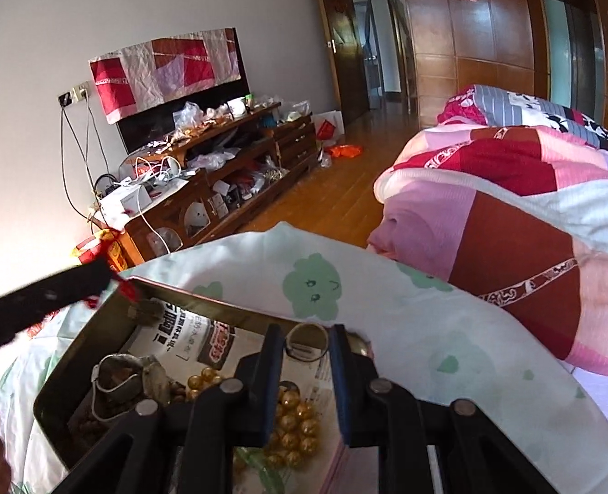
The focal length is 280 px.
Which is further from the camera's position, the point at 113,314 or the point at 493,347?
the point at 113,314

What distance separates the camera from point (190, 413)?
6.5 cm

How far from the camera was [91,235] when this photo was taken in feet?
3.655

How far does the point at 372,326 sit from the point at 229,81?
1.710 meters

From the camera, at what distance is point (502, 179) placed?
0.428 m

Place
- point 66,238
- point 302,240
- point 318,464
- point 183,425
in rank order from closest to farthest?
point 183,425, point 318,464, point 302,240, point 66,238

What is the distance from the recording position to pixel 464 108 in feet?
2.702

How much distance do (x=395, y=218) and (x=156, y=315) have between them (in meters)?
0.327

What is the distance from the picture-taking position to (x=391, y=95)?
3.532 metres

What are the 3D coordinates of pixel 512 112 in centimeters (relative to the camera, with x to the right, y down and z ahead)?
(71.7, -47.9, 68.2)

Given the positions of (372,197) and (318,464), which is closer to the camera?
(318,464)

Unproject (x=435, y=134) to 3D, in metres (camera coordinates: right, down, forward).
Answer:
(0.370, -0.324, 0.684)

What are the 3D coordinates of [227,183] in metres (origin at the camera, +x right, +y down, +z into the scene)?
(-0.390, -0.327, 1.375)

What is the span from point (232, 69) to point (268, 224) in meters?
0.999

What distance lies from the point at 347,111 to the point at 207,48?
1900mm

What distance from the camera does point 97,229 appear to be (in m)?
1.115

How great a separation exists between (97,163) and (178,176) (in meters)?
0.476

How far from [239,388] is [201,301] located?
113 millimetres

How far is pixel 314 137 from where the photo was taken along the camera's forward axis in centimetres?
184.9

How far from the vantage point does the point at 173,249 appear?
1.119 meters

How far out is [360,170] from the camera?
182.9cm

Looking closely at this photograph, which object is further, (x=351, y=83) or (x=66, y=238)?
(x=351, y=83)

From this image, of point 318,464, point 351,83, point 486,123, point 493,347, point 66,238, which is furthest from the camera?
point 351,83
